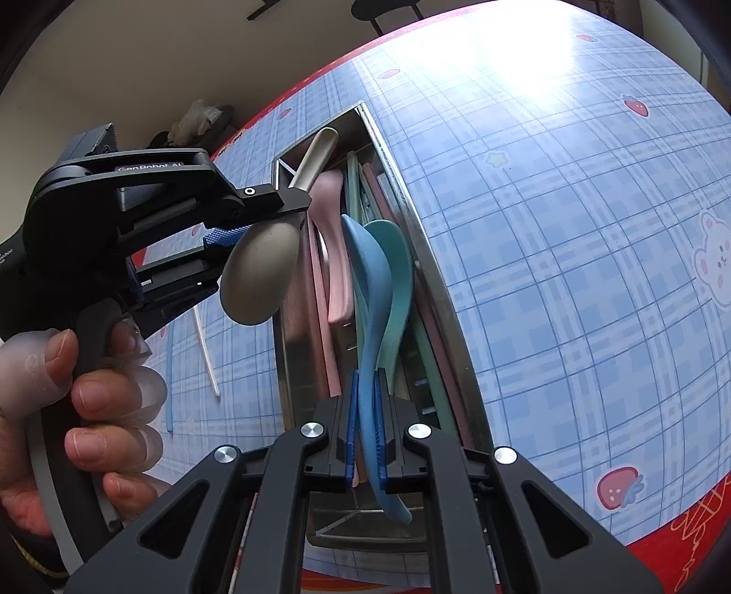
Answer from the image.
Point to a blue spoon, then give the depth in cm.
x=373, y=293, 11.5 centimetres
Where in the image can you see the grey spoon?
x=261, y=274
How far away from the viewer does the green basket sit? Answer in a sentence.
The camera can't see the green basket from here.
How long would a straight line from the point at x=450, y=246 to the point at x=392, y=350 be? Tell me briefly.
7.4 centimetres
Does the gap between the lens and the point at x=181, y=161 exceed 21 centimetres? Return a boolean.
False
